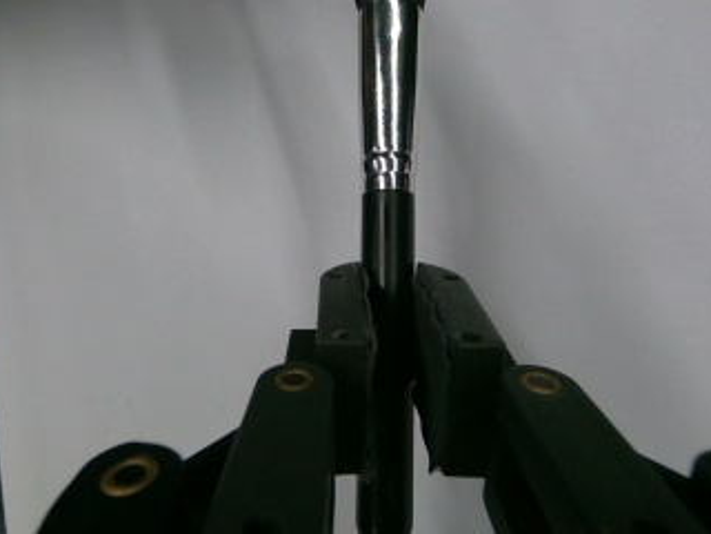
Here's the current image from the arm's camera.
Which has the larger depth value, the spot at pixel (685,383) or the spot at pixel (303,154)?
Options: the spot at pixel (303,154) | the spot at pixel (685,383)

the spot at pixel (303,154)

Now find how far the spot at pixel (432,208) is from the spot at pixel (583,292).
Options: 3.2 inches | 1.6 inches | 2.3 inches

2.3 inches

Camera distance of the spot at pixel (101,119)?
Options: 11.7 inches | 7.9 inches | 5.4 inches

7.9 inches

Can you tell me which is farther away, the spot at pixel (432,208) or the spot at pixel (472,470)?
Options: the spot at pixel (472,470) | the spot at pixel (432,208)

the spot at pixel (432,208)

